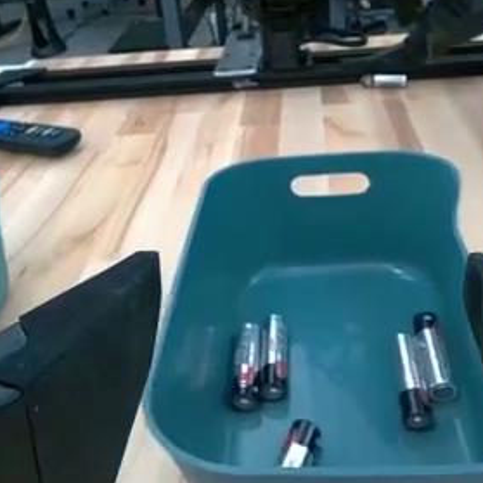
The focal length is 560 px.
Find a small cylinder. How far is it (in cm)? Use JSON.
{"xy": [442, 390], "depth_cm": 26.7}
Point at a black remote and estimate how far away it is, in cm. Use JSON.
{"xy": [35, 139], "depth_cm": 56.3}
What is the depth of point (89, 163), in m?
0.544
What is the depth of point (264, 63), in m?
0.689
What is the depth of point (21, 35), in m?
4.102
